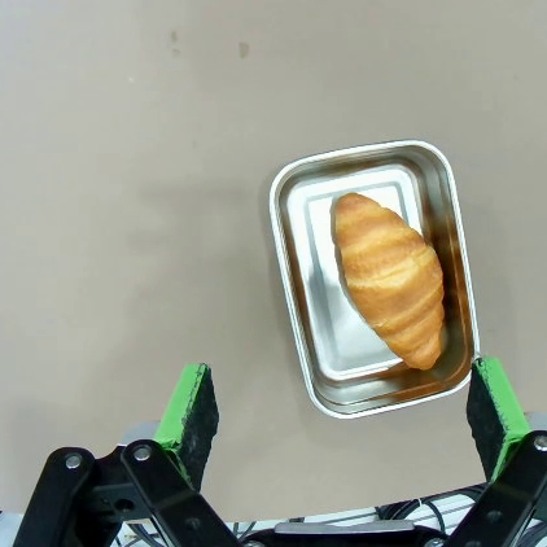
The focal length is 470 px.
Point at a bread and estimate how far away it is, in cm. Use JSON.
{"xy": [392, 268], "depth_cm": 32.0}
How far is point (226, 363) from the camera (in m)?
0.366
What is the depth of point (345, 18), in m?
0.352
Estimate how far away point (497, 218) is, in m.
0.375
